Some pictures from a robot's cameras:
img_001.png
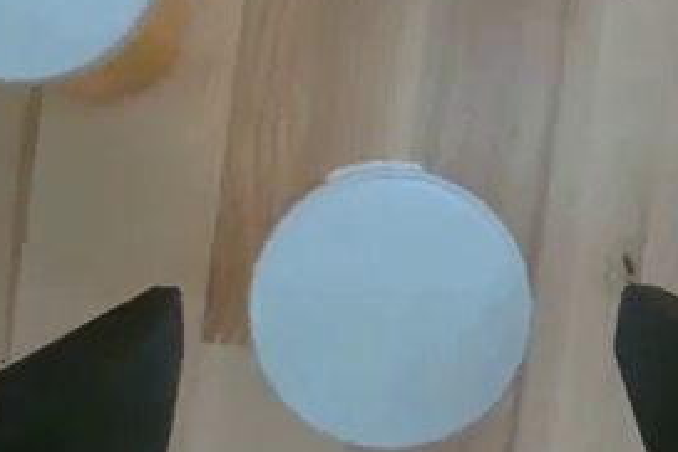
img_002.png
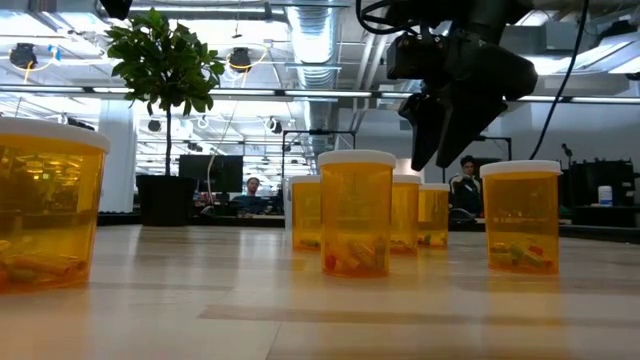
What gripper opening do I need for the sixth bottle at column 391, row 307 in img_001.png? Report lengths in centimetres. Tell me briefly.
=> Best guess: 4.4 cm.
